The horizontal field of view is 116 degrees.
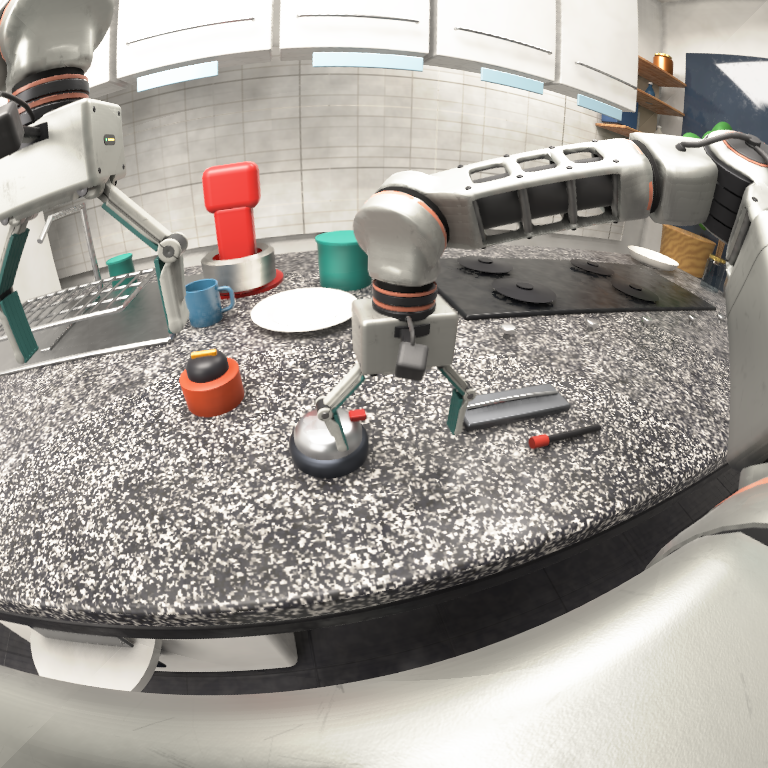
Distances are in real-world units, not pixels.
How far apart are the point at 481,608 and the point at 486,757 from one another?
4.544 feet

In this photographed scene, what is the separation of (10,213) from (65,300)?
102.7cm

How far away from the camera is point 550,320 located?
0.89 meters

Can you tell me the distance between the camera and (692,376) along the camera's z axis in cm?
69.4

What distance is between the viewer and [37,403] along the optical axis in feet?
1.87

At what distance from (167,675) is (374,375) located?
130.8 centimetres

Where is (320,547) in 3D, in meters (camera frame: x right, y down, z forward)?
(-0.070, 0.181, 0.388)

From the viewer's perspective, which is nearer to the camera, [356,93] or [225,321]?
[225,321]

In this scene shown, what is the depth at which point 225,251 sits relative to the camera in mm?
973

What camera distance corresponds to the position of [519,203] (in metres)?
0.28

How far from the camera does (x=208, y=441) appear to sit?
20.43 inches

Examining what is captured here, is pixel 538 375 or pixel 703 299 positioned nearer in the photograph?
pixel 538 375

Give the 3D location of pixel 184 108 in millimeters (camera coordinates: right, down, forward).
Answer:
(-1018, -1406, 1382)

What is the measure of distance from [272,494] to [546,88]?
1.96 m

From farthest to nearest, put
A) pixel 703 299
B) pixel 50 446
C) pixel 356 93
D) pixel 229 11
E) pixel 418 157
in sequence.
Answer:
pixel 418 157, pixel 356 93, pixel 703 299, pixel 229 11, pixel 50 446

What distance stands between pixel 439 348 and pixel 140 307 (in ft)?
3.12

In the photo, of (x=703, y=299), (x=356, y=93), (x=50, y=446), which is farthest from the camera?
(x=356, y=93)

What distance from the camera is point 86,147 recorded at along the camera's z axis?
0.475ft

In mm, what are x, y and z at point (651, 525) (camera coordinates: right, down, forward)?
(1242, 657, 1366)

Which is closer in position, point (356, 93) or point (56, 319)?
point (56, 319)

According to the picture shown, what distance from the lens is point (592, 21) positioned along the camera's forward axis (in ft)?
3.12

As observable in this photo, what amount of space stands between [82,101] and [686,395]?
98.7 cm

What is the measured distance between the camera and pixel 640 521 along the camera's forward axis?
0.48m
